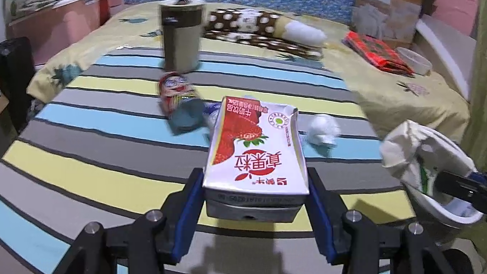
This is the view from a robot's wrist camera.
Q1. Which sits further from the lens, the striped cloth seen at (x=100, y=154) or the strawberry milk carton seen at (x=254, y=177)? Answer in a sentence.
A1. The striped cloth is farther.

Q2. Determine whether the strawberry milk carton seen at (x=254, y=177) is wider than 3 cm. (yes/no)
A2. yes

